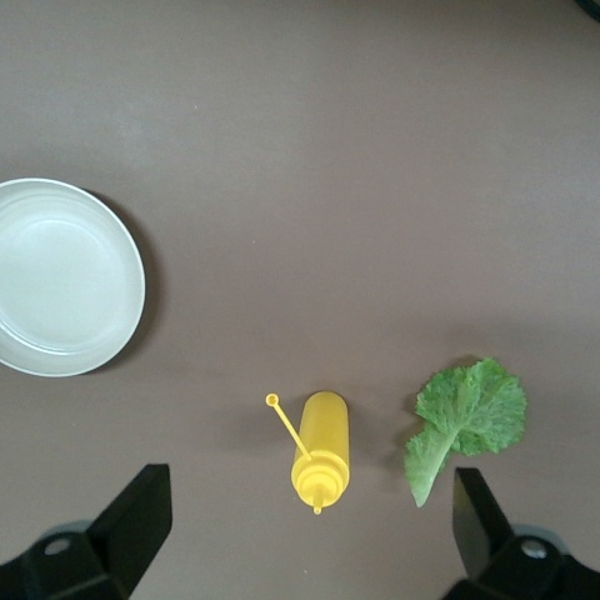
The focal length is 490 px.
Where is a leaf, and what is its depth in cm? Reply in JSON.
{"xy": [471, 406], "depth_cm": 50.6}
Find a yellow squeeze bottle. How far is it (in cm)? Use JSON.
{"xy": [321, 468], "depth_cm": 38.3}
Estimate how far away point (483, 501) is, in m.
0.124
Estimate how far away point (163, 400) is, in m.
0.525
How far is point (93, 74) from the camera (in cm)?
46.3
